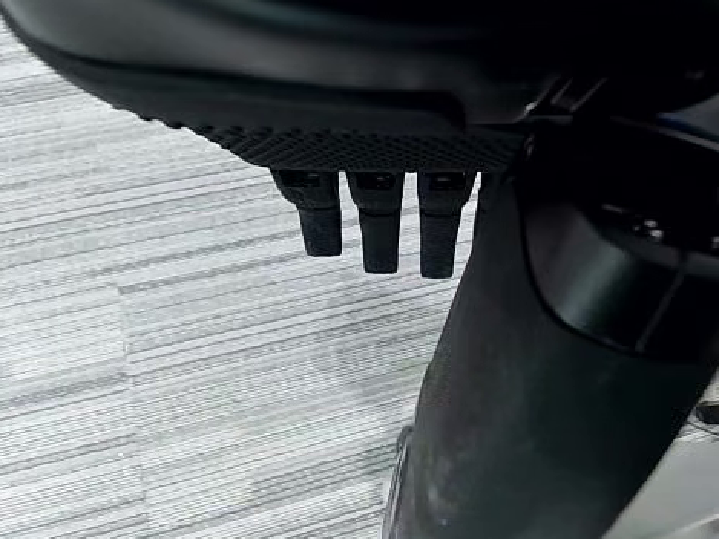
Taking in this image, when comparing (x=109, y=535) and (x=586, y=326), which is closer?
(x=586, y=326)

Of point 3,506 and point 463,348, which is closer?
point 463,348

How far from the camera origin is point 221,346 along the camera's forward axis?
23.57 inches

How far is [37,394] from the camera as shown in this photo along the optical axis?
0.59 m

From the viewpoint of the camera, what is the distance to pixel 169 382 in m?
0.59

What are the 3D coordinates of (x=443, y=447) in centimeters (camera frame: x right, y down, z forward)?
(1.4, 2.8, 7.4)

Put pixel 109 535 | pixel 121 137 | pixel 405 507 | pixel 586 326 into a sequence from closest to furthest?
1. pixel 586 326
2. pixel 405 507
3. pixel 109 535
4. pixel 121 137

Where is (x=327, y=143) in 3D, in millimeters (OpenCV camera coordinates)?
(-5, -21, 77)

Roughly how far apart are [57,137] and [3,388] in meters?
0.32

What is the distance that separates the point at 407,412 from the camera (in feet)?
1.87

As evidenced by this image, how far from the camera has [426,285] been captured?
60.1 centimetres

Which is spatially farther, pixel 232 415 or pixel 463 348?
pixel 232 415

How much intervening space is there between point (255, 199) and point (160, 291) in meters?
0.16

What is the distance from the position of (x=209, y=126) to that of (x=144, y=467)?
1.964 ft

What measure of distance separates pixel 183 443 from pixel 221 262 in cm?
21.4

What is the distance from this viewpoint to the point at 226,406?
22.95 inches

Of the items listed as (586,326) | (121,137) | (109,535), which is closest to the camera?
(586,326)

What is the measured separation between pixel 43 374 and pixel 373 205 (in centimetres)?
57.9

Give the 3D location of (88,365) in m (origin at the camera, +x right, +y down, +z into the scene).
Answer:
(-0.312, 0.110, 0.600)

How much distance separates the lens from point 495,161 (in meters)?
0.07

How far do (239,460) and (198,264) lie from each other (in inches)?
9.48

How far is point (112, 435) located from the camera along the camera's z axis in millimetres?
582

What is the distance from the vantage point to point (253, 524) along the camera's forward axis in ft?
1.82
